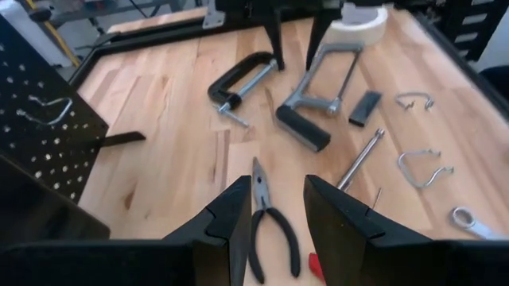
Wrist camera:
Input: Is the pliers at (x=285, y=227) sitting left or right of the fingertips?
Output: right
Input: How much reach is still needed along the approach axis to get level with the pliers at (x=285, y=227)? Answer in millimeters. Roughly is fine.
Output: 139
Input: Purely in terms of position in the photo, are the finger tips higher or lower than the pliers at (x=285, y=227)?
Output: higher
